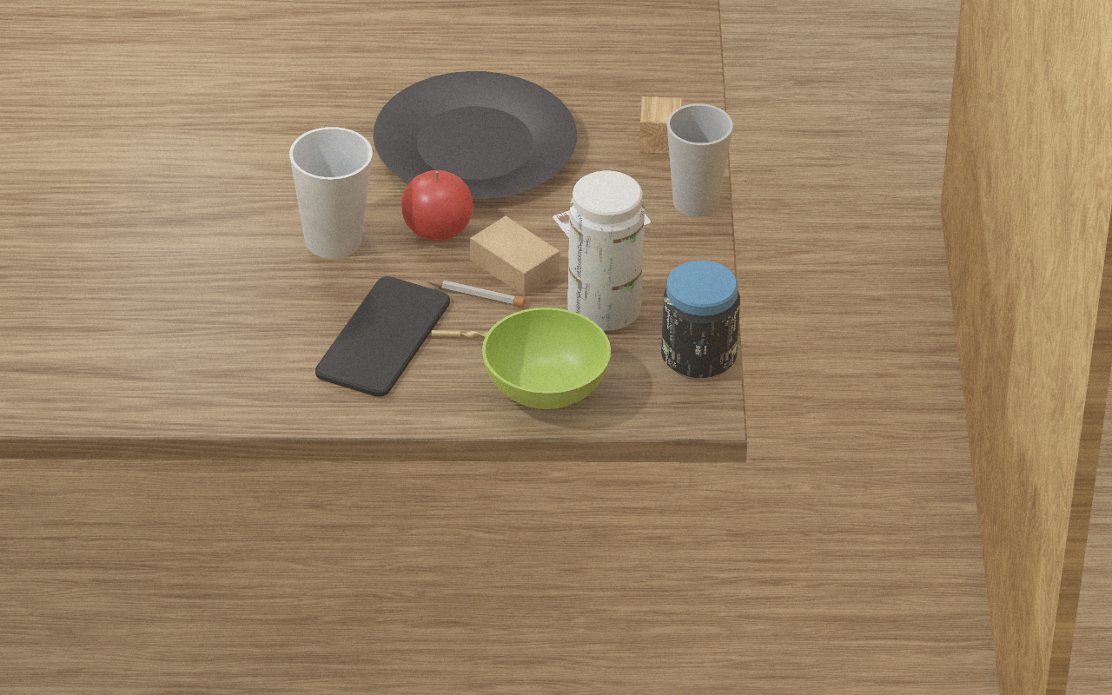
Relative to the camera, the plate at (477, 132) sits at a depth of 427 cm.
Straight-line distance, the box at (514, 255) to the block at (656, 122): 25 cm.
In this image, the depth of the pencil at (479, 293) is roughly 408 cm.
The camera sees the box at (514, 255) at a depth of 408 cm.
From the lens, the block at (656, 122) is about 423 cm away.
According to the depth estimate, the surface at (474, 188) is 419 cm from the camera.
